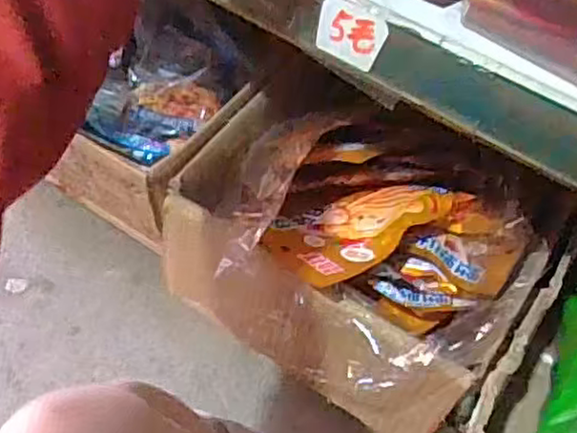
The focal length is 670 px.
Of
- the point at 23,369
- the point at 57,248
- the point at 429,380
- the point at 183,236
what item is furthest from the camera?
the point at 57,248

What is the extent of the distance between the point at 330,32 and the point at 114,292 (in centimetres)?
53.7

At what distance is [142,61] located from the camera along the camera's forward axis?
2.188ft

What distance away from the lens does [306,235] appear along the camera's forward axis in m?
0.531

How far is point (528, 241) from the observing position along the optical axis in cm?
50.6

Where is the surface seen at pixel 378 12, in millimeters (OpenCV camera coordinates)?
(51, -117, 382)

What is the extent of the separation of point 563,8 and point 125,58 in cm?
43.0

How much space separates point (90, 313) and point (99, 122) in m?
0.262

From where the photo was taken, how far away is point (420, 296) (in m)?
0.514

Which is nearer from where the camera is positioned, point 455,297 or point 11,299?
point 455,297

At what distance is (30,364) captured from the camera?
78.0 centimetres

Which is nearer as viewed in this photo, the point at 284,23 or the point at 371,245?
the point at 284,23

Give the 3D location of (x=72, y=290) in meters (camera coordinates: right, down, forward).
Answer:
(-0.265, 0.091, 0.836)

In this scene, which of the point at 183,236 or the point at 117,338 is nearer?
the point at 183,236

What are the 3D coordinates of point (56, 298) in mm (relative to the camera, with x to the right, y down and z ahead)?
(-282, 101, 828)

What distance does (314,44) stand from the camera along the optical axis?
16.23 inches

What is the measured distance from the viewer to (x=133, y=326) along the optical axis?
32.09 inches

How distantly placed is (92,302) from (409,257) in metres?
0.458

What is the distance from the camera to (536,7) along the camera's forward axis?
1.169ft

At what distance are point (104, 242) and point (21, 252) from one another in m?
0.100

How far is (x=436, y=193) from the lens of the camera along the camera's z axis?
1.706 feet

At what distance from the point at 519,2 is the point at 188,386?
574mm

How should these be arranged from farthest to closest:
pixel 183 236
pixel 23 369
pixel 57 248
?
pixel 57 248
pixel 23 369
pixel 183 236
